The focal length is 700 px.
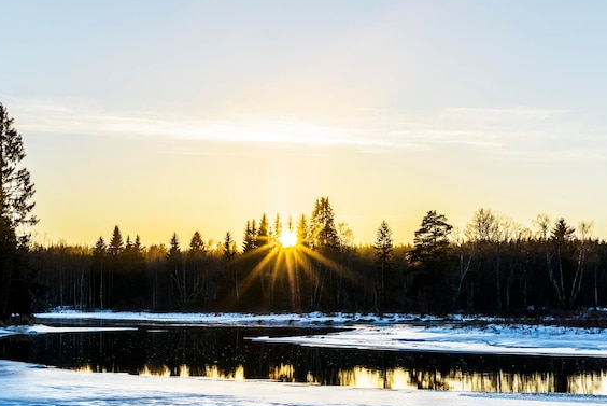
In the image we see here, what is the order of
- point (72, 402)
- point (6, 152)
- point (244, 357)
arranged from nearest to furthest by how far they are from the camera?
point (72, 402) → point (244, 357) → point (6, 152)

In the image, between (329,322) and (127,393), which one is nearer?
(127,393)

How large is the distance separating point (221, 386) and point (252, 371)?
5.78m

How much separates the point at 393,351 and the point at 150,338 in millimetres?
18921

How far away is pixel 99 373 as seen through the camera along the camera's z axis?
2608 centimetres

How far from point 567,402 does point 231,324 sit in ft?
187

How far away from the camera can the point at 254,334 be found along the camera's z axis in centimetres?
5377

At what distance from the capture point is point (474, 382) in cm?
2418

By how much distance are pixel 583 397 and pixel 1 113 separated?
2324 inches

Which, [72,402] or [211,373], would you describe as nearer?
[72,402]

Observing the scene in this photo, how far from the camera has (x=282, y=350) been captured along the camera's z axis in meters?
37.8

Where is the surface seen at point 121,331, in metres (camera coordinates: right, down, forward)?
(-15.22, 10.68, 58.95)

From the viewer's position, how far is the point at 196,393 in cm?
2030

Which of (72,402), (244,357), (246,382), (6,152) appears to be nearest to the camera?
(72,402)

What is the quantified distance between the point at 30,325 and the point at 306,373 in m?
40.5

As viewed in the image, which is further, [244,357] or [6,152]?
[6,152]

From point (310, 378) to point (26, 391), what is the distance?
9.82 metres

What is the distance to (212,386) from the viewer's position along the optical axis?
22.5m

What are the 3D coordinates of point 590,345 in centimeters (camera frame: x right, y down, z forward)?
(1575, 780, 3877)

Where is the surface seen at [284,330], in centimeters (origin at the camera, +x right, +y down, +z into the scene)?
(-163, 1098, 6106)

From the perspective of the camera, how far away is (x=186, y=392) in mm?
20531

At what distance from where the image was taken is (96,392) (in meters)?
20.0

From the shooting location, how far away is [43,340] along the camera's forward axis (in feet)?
144
